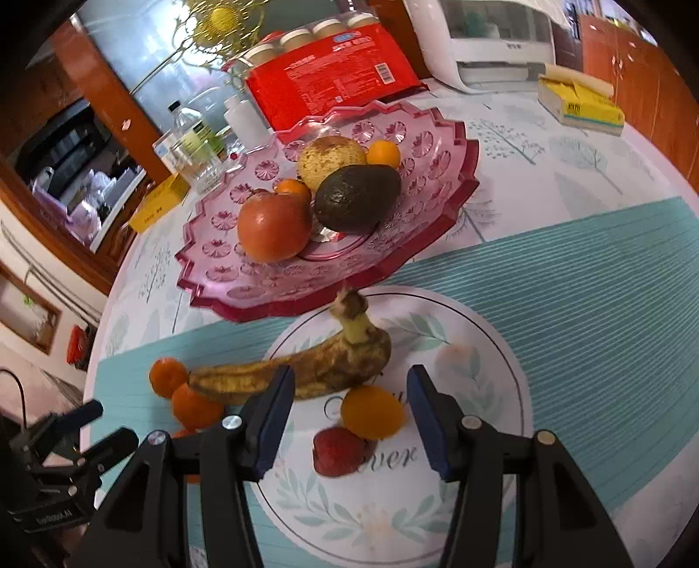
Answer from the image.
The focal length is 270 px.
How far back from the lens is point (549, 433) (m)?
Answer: 0.062
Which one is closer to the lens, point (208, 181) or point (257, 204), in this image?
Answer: point (257, 204)
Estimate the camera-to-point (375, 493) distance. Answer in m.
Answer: 0.133
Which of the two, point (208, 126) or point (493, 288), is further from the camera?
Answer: point (208, 126)
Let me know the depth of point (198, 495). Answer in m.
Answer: 0.159
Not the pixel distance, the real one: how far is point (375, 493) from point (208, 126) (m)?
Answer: 0.680
